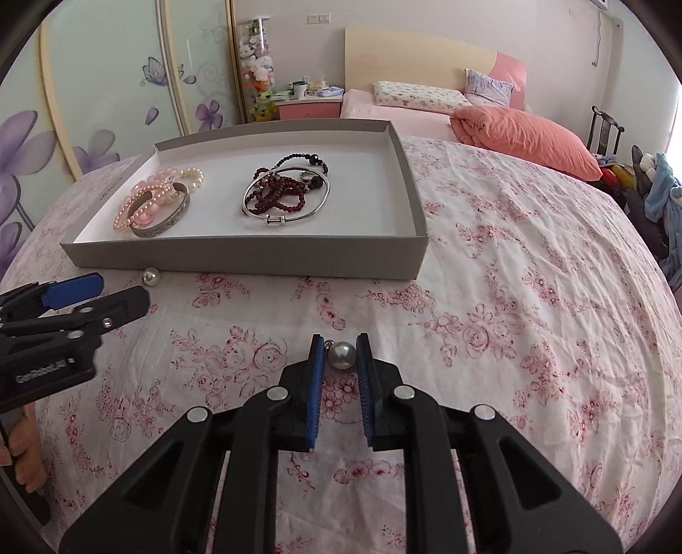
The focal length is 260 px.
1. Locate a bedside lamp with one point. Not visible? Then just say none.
none
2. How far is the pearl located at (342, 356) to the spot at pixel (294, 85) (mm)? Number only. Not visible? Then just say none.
2065
